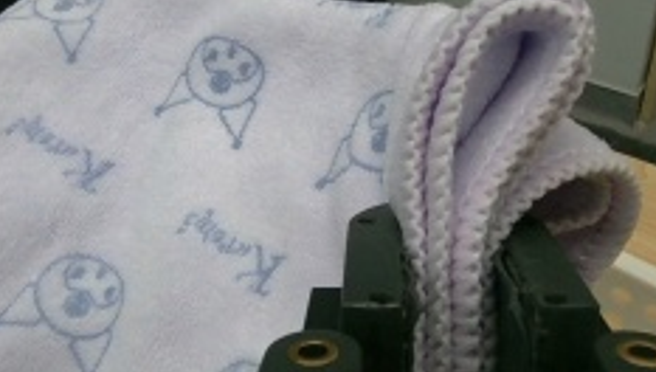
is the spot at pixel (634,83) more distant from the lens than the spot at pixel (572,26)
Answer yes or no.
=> Yes.
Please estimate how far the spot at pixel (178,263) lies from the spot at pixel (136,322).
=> About 1.3 cm.
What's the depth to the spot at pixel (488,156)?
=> About 9.0 cm.
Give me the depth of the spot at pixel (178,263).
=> About 12.0 cm.
